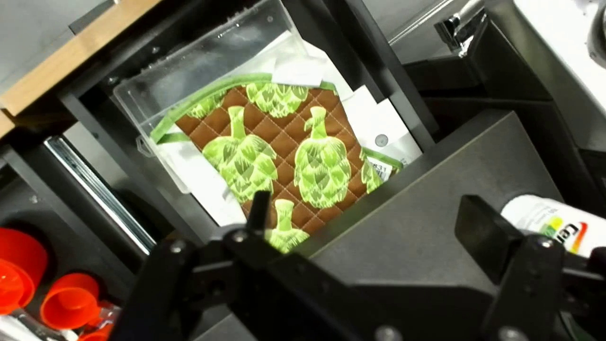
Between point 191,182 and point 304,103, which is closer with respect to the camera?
point 304,103

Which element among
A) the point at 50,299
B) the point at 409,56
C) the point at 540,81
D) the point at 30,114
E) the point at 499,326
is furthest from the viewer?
the point at 409,56

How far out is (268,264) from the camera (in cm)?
9.4

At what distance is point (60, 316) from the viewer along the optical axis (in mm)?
389

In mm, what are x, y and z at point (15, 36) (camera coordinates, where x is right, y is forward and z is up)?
(-823, 996, 385)

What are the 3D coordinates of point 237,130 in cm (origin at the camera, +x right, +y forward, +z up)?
(-6.3, 33.2, 3.9)

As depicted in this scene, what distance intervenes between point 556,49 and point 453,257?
0.574 ft

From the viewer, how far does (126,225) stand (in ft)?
1.268

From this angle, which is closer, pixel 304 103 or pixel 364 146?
pixel 304 103

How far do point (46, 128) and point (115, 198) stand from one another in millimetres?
100

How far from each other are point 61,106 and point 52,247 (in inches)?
6.95

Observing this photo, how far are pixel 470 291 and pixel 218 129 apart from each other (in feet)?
0.905

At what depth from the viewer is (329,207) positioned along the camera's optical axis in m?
0.350

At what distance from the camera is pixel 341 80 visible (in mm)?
390

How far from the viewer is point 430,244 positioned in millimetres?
297

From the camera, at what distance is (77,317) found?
0.395m

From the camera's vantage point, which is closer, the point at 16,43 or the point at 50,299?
the point at 50,299

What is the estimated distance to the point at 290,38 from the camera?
1.190ft

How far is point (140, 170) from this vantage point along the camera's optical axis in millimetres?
330

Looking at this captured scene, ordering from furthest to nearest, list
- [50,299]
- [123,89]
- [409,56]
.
1. [409,56]
2. [50,299]
3. [123,89]

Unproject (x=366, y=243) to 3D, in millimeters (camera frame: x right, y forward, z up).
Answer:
(53, 290, -61)

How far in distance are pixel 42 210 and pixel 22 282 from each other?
80 mm

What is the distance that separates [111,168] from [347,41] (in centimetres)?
31.7
